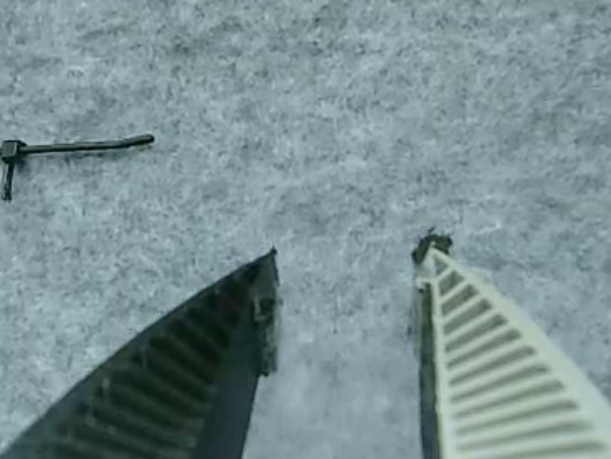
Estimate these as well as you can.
### What's the camera depth reading for the spot at pixel (357, 85)? Tell me briefly.
It's about 0.159 m away.

### Quick one: depth of the spot at pixel (152, 164)? Tell me briefly.
Depth: 0.168 m.

### how far apart the spot at pixel (448, 104) and the spot at pixel (357, 85)
Tell me briefly.
Roughly 0.020 m in a straight line.

### How far is the spot at pixel (448, 104) from me, looking through this camera? Tell me briefly.
0.155 m.

### How far away from the viewer does the spot at pixel (2, 444) sit? Tell me briefly.
Around 0.177 m.

### At what distance from the camera does the spot at pixel (55, 141) appear? Tell me briefly.
Around 0.173 m.

### depth of the spot at pixel (251, 154)
Tell me briefly.
Around 0.164 m.

